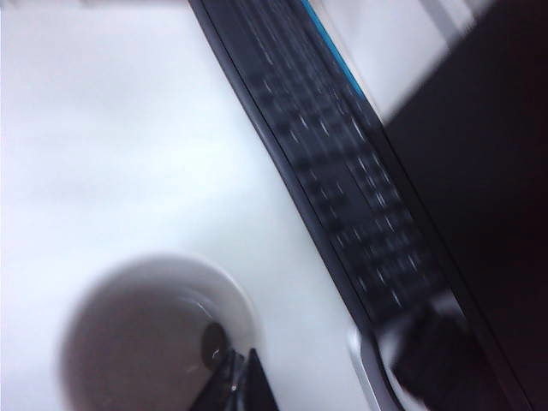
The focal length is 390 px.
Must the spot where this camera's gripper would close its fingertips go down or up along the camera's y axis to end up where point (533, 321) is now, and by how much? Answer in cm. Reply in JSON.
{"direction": "down", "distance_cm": 3.2}

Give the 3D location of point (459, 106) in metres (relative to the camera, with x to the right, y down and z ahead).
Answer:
(0.113, -0.061, 0.245)

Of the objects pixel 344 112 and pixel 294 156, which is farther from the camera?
pixel 344 112

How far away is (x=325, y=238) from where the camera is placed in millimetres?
333

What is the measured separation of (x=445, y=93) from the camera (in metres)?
0.25

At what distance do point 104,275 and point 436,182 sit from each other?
0.24 meters

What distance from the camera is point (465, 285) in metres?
0.27

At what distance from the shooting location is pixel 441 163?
267 millimetres

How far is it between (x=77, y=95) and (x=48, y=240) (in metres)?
0.13

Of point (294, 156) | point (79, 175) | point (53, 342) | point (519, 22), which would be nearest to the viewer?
point (519, 22)

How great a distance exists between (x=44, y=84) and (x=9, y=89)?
0.03 m

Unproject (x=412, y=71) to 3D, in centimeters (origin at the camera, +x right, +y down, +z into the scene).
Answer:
(16.6, -16.5, 48.5)

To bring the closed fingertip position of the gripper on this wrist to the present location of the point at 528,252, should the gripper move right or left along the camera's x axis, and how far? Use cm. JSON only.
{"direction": "right", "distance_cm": 15.3}

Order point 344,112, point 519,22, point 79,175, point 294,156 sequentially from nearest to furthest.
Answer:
point 519,22, point 79,175, point 294,156, point 344,112

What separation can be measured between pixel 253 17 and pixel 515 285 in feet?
1.17

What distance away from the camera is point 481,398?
303 millimetres

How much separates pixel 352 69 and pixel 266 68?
0.17m

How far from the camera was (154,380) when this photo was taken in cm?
24.3

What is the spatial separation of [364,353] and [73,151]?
0.938ft

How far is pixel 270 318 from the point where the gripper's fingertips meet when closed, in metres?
0.22

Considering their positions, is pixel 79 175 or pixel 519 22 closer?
pixel 519 22

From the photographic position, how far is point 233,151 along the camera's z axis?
0.37 metres

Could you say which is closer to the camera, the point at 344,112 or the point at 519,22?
the point at 519,22

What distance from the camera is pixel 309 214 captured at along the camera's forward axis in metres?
0.34

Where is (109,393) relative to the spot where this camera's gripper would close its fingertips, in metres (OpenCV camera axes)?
(-0.095, 0.079, 0.144)

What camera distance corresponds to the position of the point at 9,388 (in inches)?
9.30

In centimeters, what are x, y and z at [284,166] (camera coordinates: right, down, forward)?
(0.5, -3.5, 35.5)
